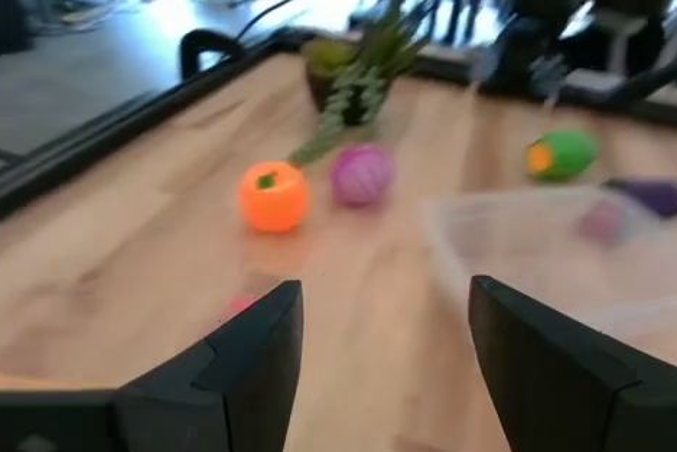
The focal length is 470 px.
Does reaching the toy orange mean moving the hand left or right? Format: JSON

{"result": "left"}

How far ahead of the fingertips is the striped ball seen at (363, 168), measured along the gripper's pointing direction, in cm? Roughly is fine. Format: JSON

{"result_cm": 28}

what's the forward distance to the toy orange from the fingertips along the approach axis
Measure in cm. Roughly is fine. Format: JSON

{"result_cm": 23}

